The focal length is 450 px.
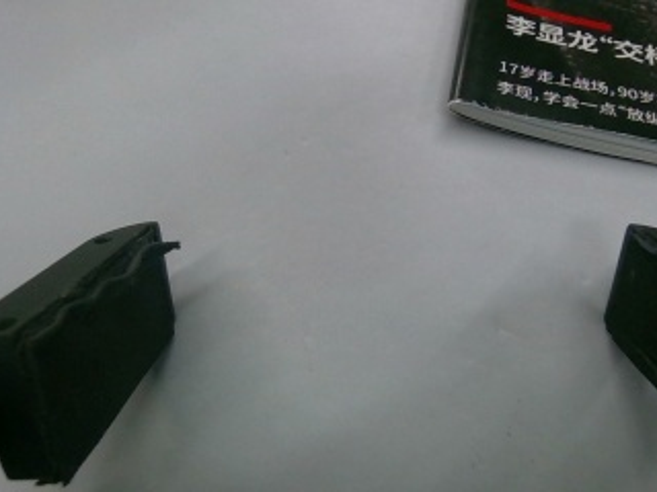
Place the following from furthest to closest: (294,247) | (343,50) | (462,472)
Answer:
(343,50) → (294,247) → (462,472)

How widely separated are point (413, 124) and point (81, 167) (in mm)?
84

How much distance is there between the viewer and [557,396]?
8.6cm

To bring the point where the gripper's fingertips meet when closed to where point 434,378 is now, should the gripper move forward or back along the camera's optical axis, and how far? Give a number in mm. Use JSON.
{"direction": "back", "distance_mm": 22}

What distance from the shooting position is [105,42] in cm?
13.0

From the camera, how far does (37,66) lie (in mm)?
127

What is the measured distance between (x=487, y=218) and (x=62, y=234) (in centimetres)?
9.9

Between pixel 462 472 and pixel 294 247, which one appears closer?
pixel 462 472

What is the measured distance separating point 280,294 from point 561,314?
61 mm

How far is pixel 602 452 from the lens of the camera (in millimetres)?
82

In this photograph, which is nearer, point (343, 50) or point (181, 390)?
point (181, 390)

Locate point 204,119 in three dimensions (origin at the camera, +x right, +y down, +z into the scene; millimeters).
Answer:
(-32, -33, 118)

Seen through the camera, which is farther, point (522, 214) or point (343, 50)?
point (343, 50)

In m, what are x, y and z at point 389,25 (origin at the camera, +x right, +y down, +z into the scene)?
(0.018, -0.064, 0.128)

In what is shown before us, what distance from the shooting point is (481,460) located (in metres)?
0.083

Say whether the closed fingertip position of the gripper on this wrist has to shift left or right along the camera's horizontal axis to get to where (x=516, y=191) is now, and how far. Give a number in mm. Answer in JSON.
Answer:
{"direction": "right", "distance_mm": 27}

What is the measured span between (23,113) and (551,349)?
14.2cm

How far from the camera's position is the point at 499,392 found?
3.44 inches

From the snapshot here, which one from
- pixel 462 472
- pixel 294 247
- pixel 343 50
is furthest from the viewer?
pixel 343 50

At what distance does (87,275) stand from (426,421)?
0.065m

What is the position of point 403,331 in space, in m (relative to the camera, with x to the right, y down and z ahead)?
(0.016, 0.018, 0.094)

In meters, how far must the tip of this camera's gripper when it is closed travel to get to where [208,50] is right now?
0.082

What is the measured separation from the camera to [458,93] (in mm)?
106

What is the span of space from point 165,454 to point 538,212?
0.314ft

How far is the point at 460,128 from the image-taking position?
0.113 meters

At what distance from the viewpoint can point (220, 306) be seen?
0.321ft

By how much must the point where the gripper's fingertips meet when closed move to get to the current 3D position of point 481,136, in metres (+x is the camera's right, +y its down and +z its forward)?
(0.021, -0.035, 0.001)
